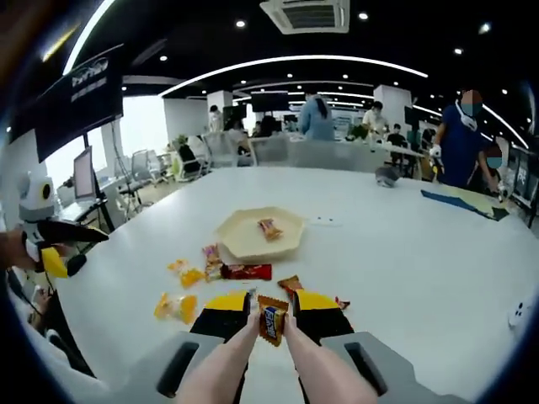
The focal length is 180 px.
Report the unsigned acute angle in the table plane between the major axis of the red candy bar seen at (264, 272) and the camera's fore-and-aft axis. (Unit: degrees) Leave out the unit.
88
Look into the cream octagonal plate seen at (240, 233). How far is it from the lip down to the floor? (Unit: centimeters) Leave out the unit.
2.8
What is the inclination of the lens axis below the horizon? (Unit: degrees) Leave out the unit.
24
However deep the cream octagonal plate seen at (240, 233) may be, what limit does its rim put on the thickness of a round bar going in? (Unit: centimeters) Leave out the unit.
19.5
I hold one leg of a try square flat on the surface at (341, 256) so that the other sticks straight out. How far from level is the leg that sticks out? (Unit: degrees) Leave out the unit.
90
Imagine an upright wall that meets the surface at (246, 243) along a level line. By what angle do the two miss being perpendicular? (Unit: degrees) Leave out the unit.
1
